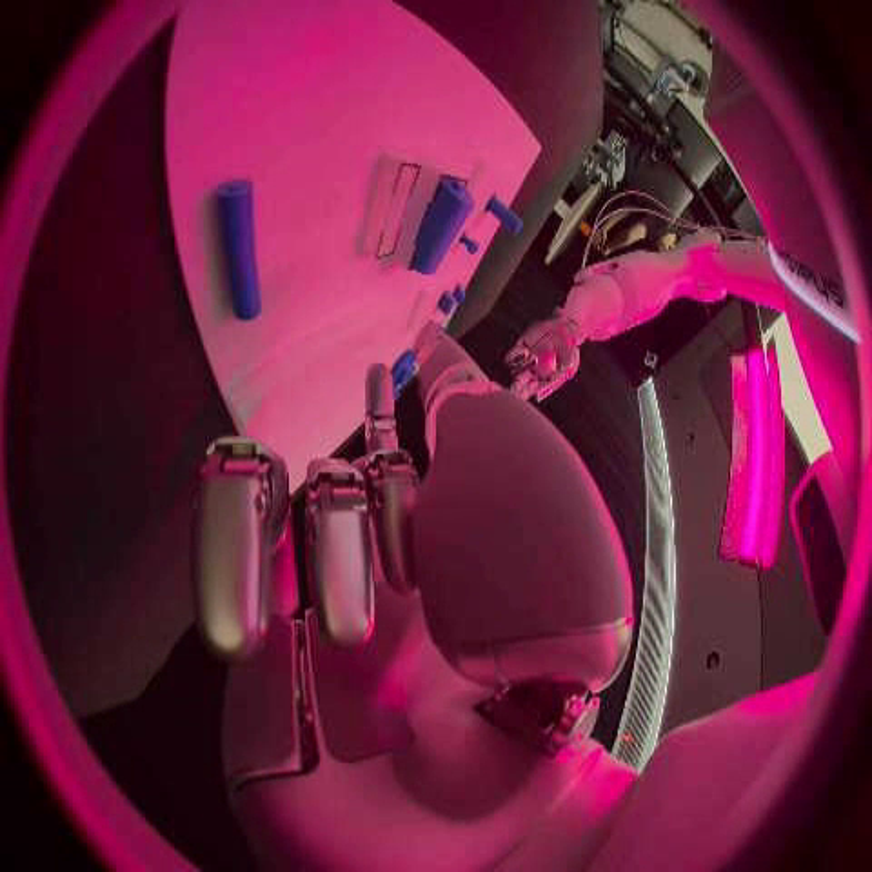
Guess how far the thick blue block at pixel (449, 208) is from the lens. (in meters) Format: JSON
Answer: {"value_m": 0.138}
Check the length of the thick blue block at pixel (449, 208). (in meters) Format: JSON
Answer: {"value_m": 0.062}
